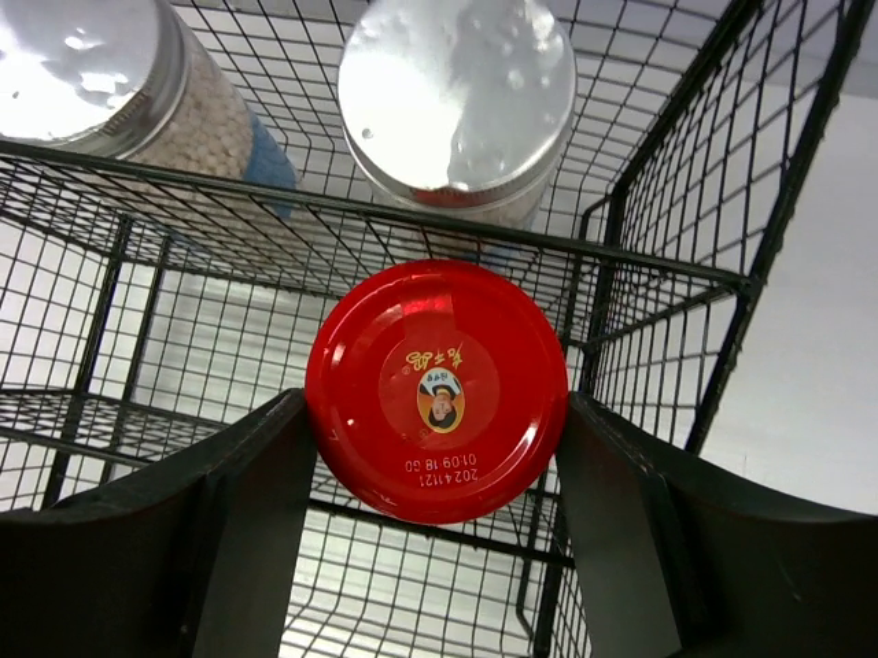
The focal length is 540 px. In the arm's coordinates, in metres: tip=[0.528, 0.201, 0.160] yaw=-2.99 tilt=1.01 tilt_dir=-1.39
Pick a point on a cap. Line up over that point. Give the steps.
Cap: pixel (436, 376)
Where the gripper would land: (434, 402)
Offset right in the picture: about 0.002 m
Offset up in the picture: about 0.006 m
Picture right, in the arm's axes = (cos(yaw), sin(yaw)) = (cos(-2.99), sin(-2.99)) = (-0.989, -0.151)
Picture up, in the arm's axes = (-sin(yaw), cos(yaw)) = (0.151, -0.989)
Move = offset right * picture right + offset up * picture up = 0.002 * (-0.989, -0.151) + 0.006 * (0.151, -0.989) = (-0.001, -0.006) m
New position = tip + move = (0.528, 0.201) + (-0.001, -0.006) = (0.527, 0.195) m
Length of the move = sqrt((-0.001)^2 + (-0.006)^2) = 0.006 m
Lined up already (within 0.02 m)? 0.006 < 0.02, so yes
